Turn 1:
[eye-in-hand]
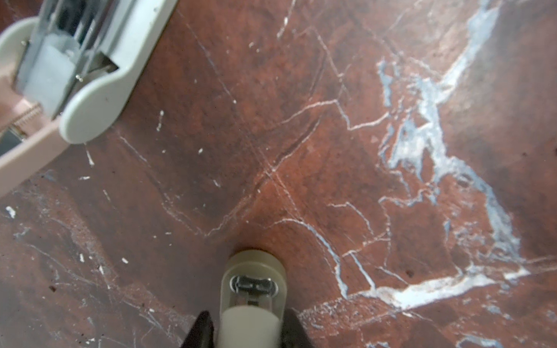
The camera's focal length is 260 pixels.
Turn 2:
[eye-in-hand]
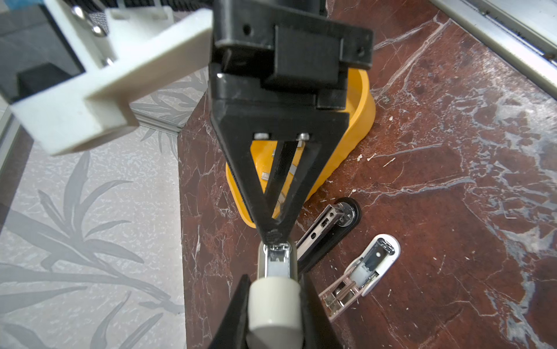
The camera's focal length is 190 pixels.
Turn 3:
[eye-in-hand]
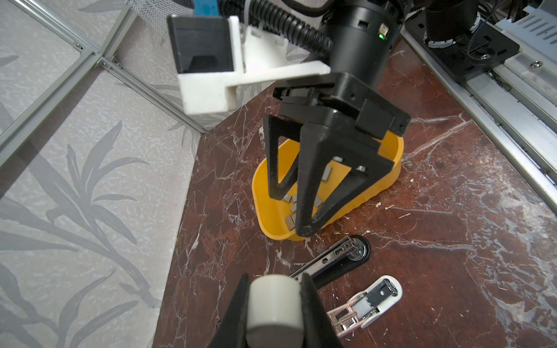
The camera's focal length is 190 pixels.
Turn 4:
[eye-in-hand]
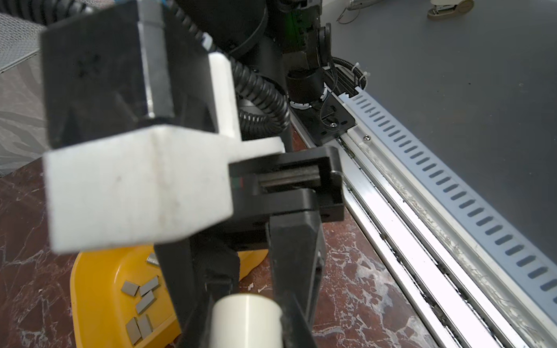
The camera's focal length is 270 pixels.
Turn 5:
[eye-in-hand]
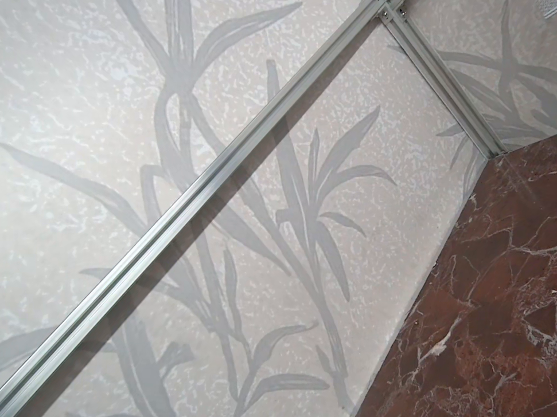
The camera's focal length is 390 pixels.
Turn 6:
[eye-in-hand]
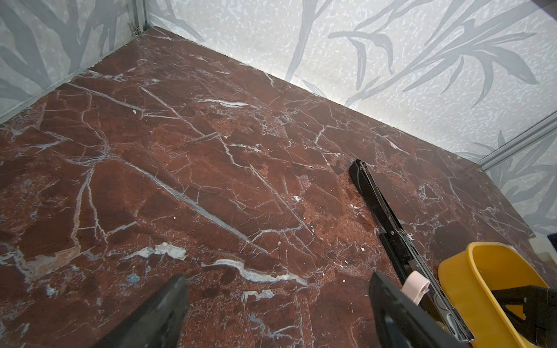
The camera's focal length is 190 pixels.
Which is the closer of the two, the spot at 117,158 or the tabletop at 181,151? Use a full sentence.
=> The nearer to the camera, of the spot at 117,158 and the tabletop at 181,151, is the spot at 117,158.
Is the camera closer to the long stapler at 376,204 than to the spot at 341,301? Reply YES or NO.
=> NO
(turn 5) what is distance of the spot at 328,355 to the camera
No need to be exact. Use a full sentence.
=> The spot at 328,355 lies at roughly 24 in from the camera.
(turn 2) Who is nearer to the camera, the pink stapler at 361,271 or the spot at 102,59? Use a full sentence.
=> Of the two, the pink stapler at 361,271 and the spot at 102,59, the one nearest the camera is the spot at 102,59.
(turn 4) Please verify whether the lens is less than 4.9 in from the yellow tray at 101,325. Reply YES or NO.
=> NO
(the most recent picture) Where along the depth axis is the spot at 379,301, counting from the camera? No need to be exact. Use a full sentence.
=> In camera coordinates, the spot at 379,301 has a depth of 3 in.
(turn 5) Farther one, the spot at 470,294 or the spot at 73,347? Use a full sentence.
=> Looking at the spot at 470,294 and the spot at 73,347, the one further back is the spot at 470,294.
